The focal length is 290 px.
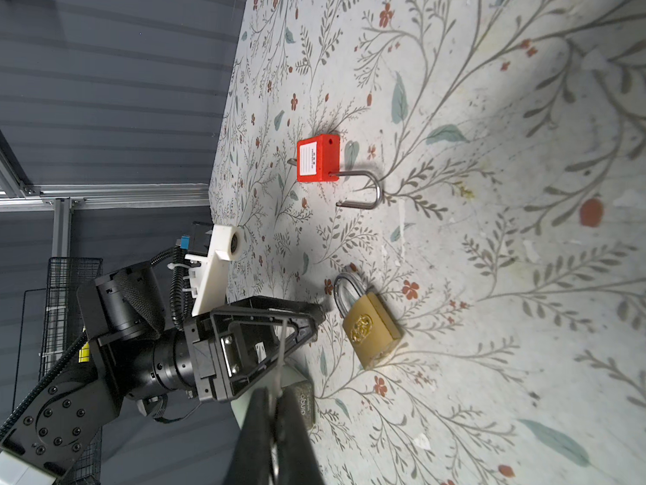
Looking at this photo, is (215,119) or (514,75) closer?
(514,75)

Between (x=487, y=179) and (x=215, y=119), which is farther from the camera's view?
(x=215, y=119)

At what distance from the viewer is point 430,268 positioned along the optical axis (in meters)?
0.20

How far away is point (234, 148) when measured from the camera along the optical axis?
1.795 feet

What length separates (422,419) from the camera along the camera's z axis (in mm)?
218

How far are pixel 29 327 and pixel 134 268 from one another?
0.54 metres

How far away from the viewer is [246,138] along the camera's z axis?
488mm

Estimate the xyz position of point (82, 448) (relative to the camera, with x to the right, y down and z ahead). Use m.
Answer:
(-0.198, 0.159, 0.210)

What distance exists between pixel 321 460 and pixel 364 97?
0.37m

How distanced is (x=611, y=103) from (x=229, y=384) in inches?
9.68

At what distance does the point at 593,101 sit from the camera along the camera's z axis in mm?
134

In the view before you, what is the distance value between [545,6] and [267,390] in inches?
7.33

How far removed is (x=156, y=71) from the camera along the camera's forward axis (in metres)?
0.51

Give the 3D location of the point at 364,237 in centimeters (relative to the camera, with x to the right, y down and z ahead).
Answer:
(3.2, -0.4, 25.4)

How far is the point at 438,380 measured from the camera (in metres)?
0.20

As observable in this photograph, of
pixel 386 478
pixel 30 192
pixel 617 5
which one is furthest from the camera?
pixel 30 192

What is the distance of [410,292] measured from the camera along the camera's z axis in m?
0.22

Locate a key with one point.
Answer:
(281, 346)

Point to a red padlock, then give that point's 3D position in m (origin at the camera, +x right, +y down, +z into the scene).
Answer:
(318, 158), at (-0.007, -0.072, 0.265)
